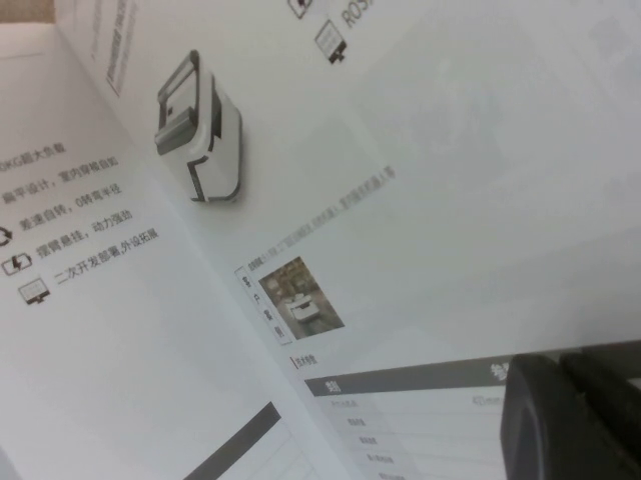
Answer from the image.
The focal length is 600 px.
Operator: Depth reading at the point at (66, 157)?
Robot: I'd estimate 22.5 centimeters.
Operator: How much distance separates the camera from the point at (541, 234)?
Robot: 11.4 centimeters from the camera.
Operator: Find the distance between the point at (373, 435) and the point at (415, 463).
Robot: Straight line: 1.8 centimeters.
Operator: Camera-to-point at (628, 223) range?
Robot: About 10.2 centimeters.
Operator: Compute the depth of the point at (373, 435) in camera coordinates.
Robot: Its depth is about 20.2 centimeters.
